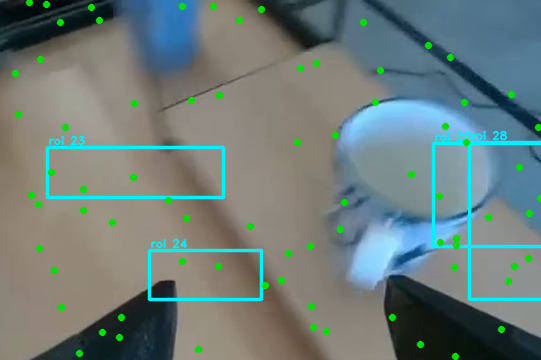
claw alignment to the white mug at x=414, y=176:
right: 8.4 centimeters, then up: 0.5 centimeters
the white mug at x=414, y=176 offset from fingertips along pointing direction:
12.8 centimeters
